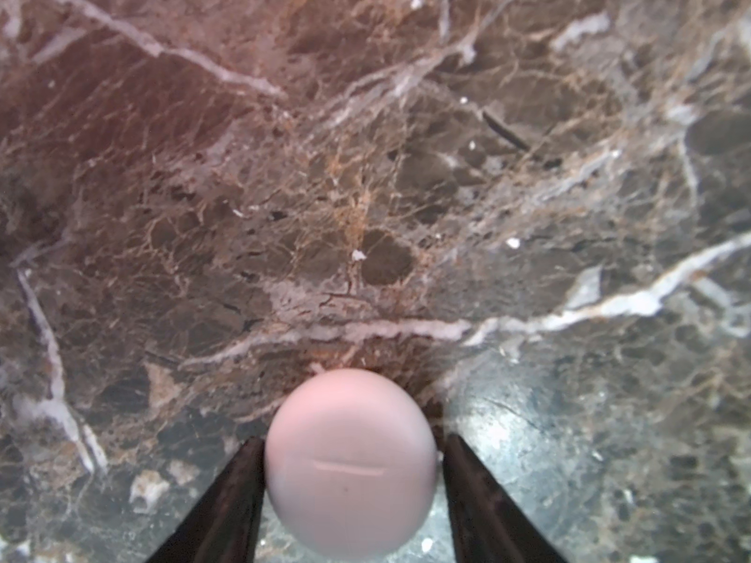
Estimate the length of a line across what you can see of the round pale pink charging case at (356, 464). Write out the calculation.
True size: about 4.6 cm
Endpoints: (264, 461), (436, 467)
Apparent size = sqrt((436 - 264)^2 + (467 - 461)^2) = 172 px
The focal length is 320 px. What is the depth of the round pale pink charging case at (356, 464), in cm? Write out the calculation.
Distance = focal length * true size / apparent size = 320 * 4.6 / 172 = 8.6 cm
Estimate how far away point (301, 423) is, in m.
0.08
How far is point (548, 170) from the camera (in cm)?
9.2
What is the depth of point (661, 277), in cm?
9.1
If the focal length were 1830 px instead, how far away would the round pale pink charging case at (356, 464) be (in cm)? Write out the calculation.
Distance = focal length * true size / apparent size = 1830 * 4.6 / 172 = 48.9 cm
